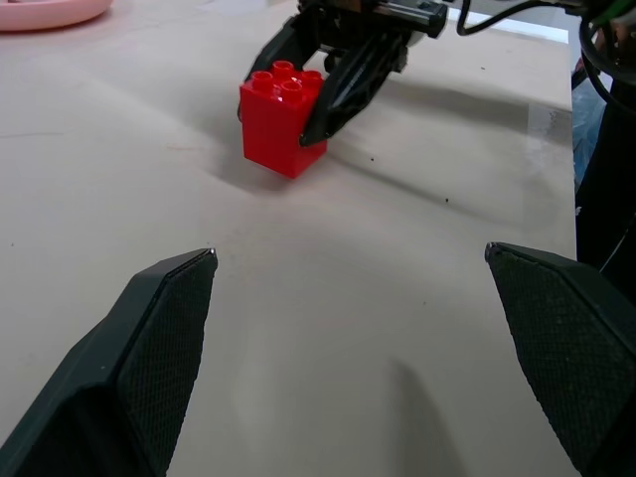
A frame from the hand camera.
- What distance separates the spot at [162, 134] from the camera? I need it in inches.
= 9.0
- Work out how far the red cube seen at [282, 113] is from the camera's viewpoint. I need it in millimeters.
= 170
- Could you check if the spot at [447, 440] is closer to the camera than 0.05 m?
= no
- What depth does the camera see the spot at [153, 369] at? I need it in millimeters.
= 65
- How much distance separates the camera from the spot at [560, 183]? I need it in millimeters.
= 231
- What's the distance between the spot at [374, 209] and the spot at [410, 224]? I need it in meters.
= 0.020
